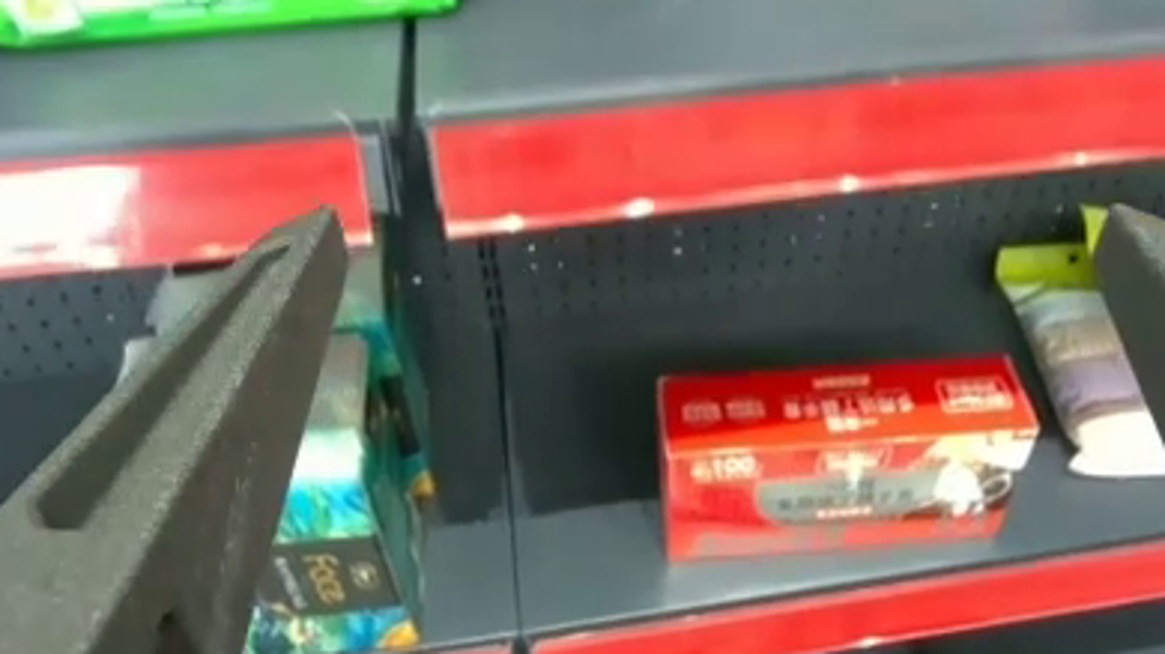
Work out how long the red box is.

0.238 m

